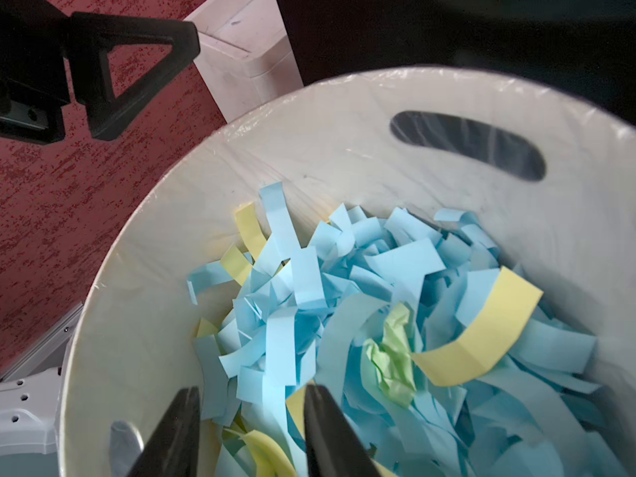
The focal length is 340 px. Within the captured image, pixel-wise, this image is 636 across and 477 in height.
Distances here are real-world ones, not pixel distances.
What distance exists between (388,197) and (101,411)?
0.243 meters

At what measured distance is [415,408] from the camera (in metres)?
0.196

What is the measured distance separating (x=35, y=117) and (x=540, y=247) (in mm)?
283

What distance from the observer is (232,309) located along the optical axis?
0.890ft

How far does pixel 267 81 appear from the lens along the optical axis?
419 millimetres

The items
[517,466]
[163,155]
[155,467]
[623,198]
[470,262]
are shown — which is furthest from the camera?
[163,155]

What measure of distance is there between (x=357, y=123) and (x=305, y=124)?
37 mm

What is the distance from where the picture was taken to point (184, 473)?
80 mm

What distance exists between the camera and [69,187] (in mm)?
508

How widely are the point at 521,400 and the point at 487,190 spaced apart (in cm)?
10.9

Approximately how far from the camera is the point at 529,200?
0.207m

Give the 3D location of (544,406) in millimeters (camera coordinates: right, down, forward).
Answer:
(93, 66, 173)

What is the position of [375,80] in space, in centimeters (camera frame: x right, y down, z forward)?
(3.4, -9.3, 22.0)

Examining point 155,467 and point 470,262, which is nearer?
point 155,467

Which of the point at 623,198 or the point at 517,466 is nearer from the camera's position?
the point at 623,198

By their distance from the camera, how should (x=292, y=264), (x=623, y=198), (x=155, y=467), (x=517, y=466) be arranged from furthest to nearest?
(x=292, y=264)
(x=517, y=466)
(x=623, y=198)
(x=155, y=467)

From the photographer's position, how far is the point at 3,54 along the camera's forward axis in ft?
0.410

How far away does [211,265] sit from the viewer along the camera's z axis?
0.898 ft

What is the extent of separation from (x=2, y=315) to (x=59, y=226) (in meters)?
0.190

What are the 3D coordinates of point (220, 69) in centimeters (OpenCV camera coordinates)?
(-13.9, -22.6, 45.4)

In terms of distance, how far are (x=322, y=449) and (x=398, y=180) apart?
0.222 metres

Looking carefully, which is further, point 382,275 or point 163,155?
point 163,155

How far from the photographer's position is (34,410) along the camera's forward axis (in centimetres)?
27.2
